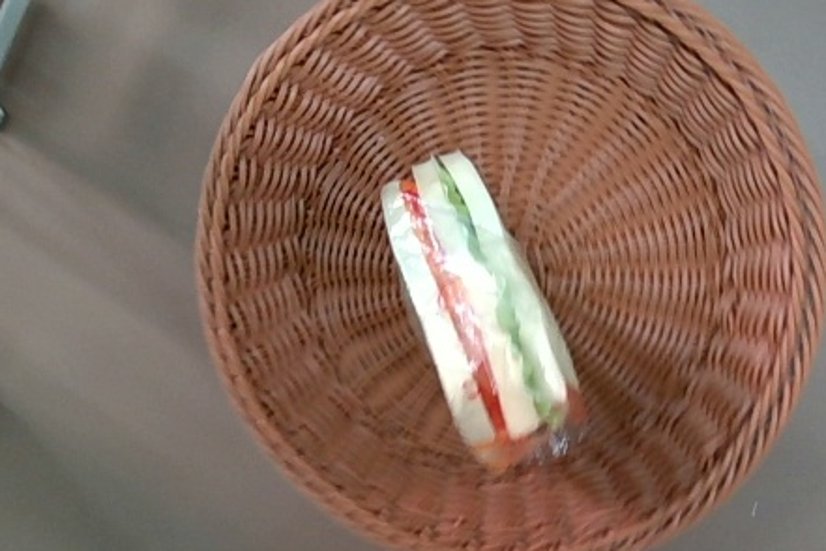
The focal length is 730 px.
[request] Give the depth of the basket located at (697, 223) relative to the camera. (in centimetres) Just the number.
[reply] 36.3
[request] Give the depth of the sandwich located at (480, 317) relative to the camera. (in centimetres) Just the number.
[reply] 33.5
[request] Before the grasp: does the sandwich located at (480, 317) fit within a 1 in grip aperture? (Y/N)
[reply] N
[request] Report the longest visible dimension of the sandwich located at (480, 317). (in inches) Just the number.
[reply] 5.8
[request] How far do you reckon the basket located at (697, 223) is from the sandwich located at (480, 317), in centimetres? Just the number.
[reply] 12.0
